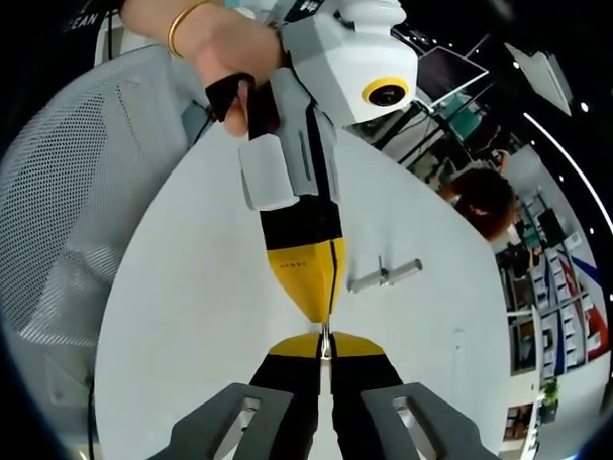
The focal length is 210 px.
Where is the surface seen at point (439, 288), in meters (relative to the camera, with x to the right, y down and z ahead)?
(0.279, 0.120, 0.373)

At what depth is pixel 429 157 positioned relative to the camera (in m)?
2.13

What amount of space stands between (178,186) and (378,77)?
24.6cm

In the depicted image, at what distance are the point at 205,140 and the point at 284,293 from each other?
250mm

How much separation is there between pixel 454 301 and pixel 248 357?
1.463 feet

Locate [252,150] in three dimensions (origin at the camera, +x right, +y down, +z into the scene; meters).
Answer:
(-0.019, -0.028, 0.071)

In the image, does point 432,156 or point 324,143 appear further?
point 432,156

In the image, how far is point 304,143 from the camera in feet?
0.27

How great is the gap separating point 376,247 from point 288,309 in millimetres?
184

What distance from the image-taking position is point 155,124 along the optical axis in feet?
0.65

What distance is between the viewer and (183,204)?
0.22 m

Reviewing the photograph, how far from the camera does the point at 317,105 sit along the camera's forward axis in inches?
4.22

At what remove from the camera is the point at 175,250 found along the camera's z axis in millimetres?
196

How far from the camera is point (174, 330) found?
0.16 metres

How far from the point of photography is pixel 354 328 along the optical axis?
0.25 metres

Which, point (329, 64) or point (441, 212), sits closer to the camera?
point (329, 64)

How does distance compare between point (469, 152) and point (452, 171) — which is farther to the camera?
point (452, 171)
